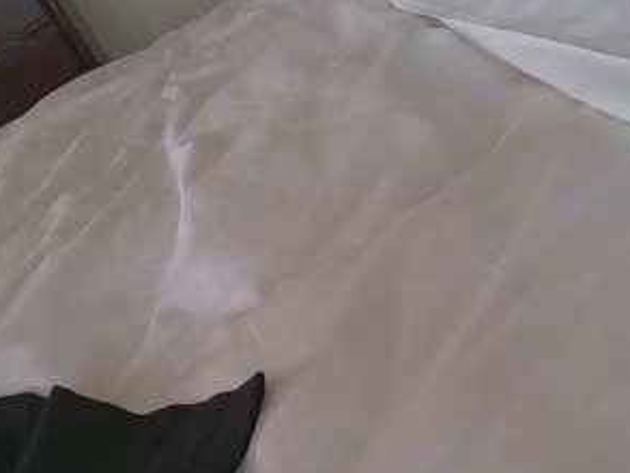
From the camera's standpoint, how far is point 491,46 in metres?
0.529

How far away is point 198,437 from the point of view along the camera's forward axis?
13.73 inches

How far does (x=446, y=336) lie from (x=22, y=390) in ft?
0.916

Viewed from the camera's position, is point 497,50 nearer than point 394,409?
No

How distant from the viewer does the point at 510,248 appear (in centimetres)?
33.9

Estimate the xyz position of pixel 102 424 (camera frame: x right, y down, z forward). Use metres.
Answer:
(-0.104, 0.092, 0.399)

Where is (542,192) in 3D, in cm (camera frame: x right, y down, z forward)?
(9.6, -1.8, 36.3)

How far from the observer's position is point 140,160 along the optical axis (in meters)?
0.795

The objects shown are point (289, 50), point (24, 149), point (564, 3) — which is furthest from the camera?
point (24, 149)

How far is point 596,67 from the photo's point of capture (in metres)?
0.402

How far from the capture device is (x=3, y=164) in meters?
1.174

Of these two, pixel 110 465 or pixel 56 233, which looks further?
pixel 56 233

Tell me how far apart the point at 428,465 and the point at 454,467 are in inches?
0.41

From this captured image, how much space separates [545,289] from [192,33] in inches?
45.36

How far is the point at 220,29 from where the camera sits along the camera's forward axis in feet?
4.131

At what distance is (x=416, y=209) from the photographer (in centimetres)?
41.0

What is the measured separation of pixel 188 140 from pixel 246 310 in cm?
34.4

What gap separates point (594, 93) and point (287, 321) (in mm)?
178

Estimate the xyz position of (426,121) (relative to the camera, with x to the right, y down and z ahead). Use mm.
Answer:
(63, -64, 490)

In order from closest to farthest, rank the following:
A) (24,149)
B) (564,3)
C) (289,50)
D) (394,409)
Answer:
1. (394,409)
2. (564,3)
3. (289,50)
4. (24,149)

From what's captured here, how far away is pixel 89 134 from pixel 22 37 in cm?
197.2

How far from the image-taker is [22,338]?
530 millimetres

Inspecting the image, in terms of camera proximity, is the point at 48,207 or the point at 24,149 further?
the point at 24,149
